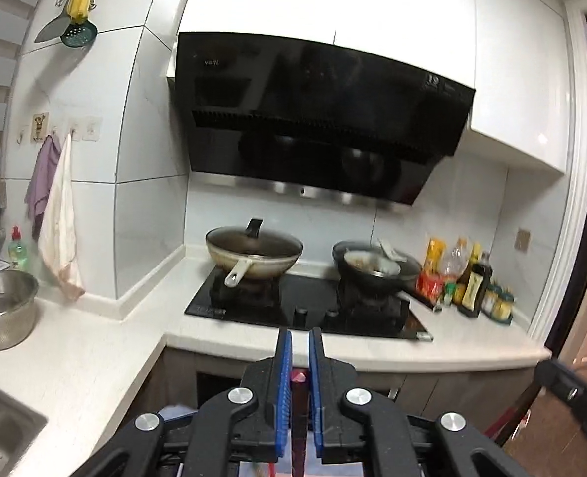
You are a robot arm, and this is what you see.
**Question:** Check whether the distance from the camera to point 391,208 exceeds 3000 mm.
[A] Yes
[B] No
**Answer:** [B]

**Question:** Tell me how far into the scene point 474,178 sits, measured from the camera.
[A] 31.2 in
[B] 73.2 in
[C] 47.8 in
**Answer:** [C]

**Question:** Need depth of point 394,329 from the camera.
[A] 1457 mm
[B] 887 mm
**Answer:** [B]

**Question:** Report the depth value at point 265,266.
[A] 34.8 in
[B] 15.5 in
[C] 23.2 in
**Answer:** [A]

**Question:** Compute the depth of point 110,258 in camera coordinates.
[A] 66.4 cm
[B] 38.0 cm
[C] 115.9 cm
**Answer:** [A]

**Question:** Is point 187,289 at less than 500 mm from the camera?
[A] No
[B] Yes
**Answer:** [A]

